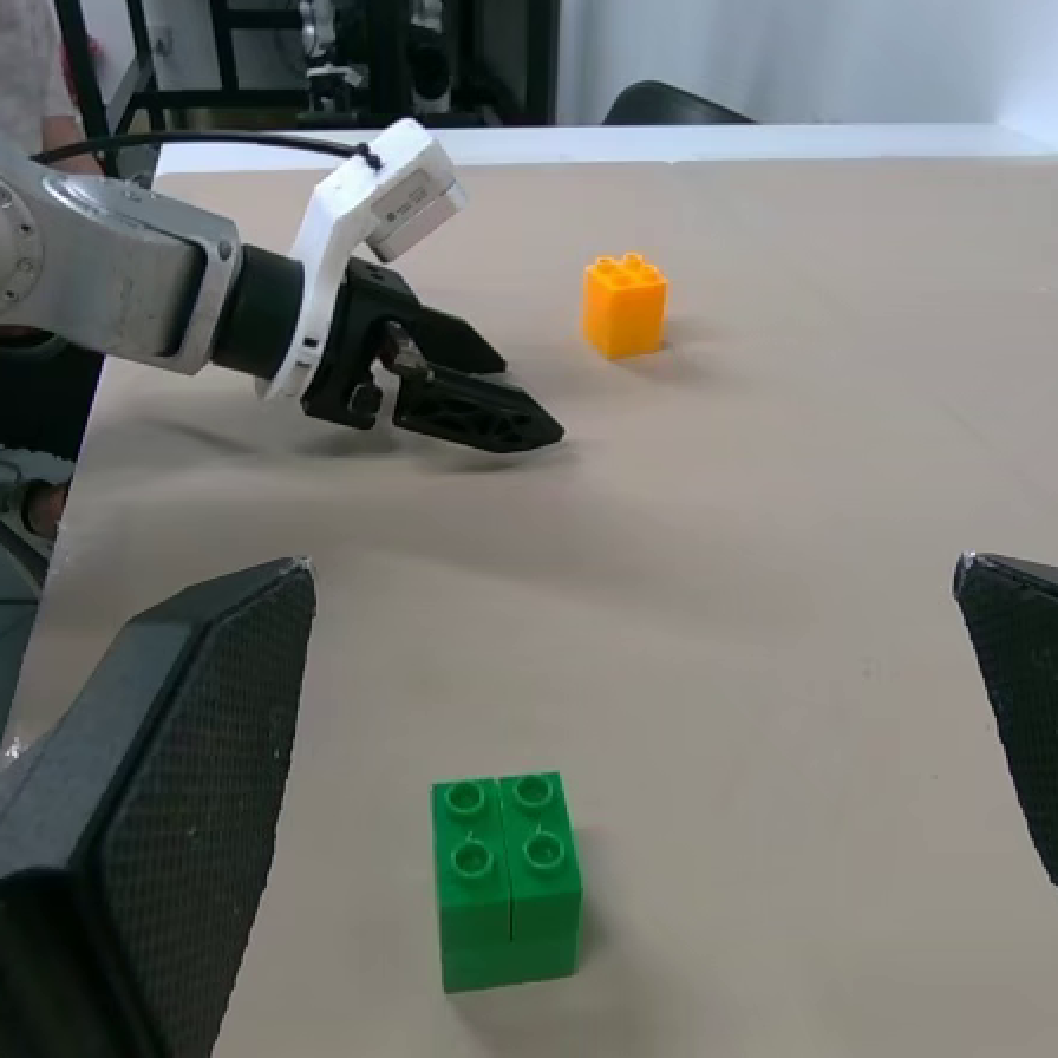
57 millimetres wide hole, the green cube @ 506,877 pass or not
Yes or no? Yes
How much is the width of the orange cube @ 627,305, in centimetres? 4.3 centimetres
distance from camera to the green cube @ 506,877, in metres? 0.194 metres
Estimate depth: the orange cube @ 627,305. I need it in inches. 17.9 inches
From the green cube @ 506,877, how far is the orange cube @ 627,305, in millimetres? 315 millimetres
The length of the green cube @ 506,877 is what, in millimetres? 47 millimetres
